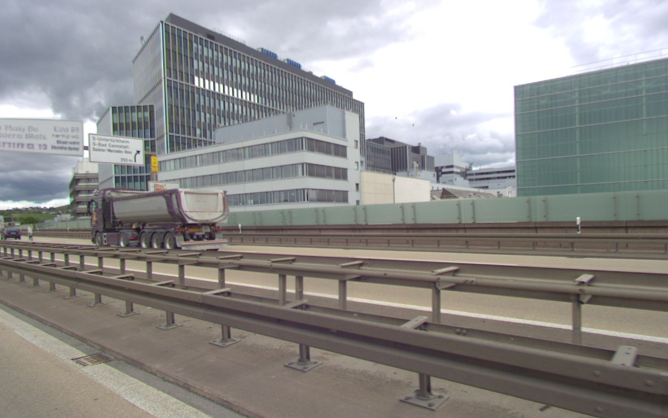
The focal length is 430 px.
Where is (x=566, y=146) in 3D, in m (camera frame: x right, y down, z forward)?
(22.63, -5.87, 42.77)

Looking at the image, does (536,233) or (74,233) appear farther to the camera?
(74,233)

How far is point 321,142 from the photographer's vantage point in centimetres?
6690

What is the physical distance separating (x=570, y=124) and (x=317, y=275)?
44.0 m

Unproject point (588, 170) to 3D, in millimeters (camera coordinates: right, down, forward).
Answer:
(24165, -3556, 41780)

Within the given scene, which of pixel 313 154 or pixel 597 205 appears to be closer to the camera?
pixel 597 205

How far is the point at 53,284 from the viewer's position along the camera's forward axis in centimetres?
946

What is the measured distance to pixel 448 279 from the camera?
441cm

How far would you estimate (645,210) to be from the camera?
1514cm

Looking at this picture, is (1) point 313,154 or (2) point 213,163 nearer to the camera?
(1) point 313,154

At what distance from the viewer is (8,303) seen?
27.4 ft

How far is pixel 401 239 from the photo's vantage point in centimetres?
2004

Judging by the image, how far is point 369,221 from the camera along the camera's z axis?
2290cm

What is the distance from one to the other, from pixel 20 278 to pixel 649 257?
18315mm

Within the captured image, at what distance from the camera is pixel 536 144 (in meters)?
44.3

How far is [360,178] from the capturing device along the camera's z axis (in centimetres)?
7662

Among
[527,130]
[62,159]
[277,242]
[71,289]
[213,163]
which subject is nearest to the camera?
[71,289]

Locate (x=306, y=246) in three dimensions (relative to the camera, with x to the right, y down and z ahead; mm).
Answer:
(-1538, 1974, 23541)

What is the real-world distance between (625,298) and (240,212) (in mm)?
16940

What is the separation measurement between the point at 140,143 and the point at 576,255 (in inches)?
1415

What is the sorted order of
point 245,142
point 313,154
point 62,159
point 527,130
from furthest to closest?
point 245,142 → point 313,154 → point 527,130 → point 62,159

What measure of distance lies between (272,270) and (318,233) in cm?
1846

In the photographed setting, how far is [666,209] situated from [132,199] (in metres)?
22.8
